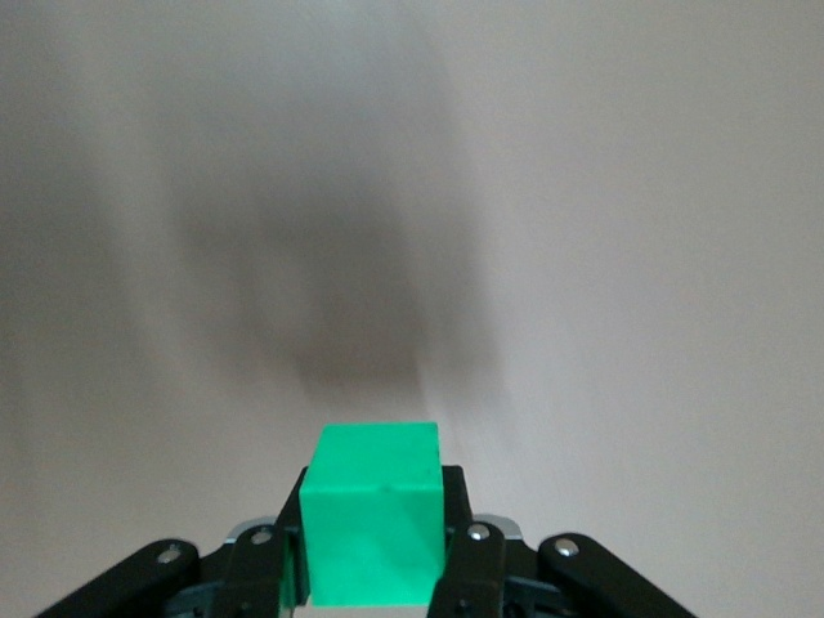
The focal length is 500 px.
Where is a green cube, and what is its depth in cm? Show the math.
Location: (371, 516)
Endpoints: (302, 517), (443, 513)
Apparent span = √((443 - 302)² + (517 - 513)²) = 141 px
Real span ≈ 3.4 cm
Depth = focal length · real span / apparent span = 500 · 3.4 / 141 = 12.1 cm
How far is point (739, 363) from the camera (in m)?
0.22
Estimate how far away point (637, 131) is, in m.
0.21
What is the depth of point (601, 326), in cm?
21.6
